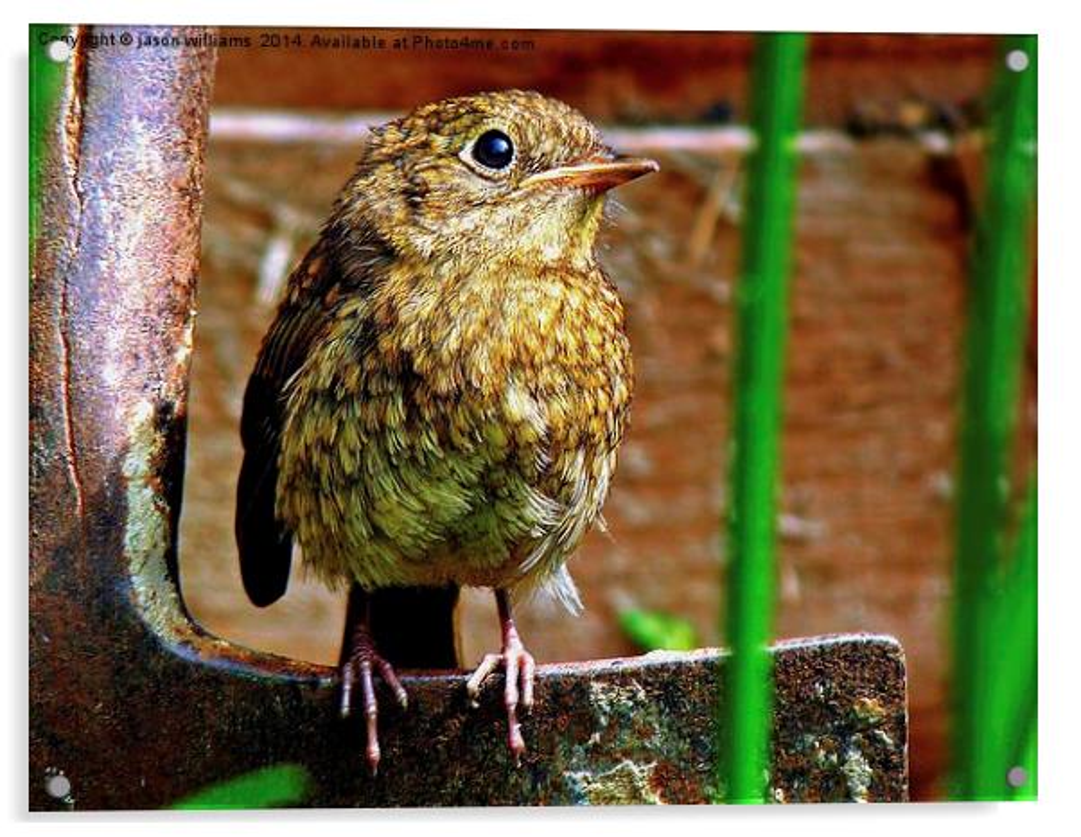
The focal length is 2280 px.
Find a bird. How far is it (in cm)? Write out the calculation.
Location: (440, 387)
Edges: (370, 769), (510, 90)
Size in the image = √((510 − 370)² + (769 − 90)²) = 693 px
Real size ≈ 11.5 cm
Distance = focal length × real size ÷ size in the image = 2280 × 11.5 ÷ 693 = 37.8 cm
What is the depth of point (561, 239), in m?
0.379
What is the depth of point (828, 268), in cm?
46.8
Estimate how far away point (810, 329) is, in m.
0.472
